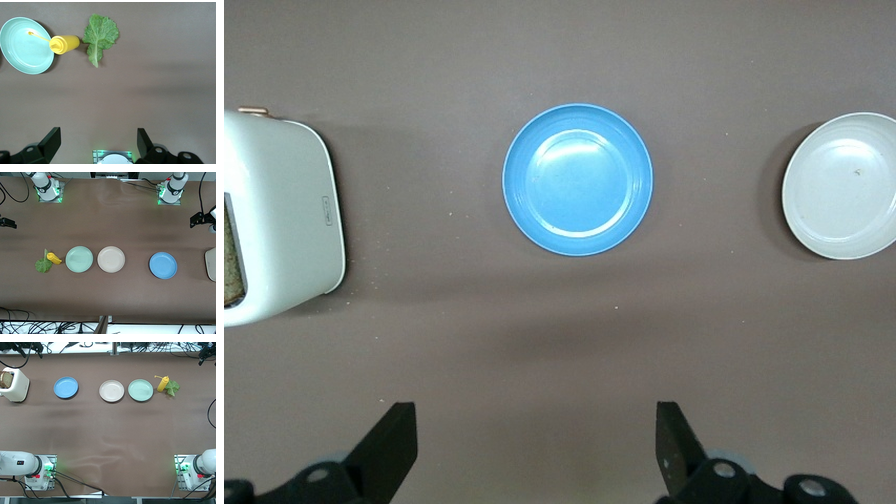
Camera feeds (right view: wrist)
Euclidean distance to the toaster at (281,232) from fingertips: 40.5 centimetres.
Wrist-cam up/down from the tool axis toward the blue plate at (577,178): Up.
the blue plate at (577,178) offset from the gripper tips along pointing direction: 40.4 centimetres.
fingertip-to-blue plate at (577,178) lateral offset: Right: 3.0 centimetres.
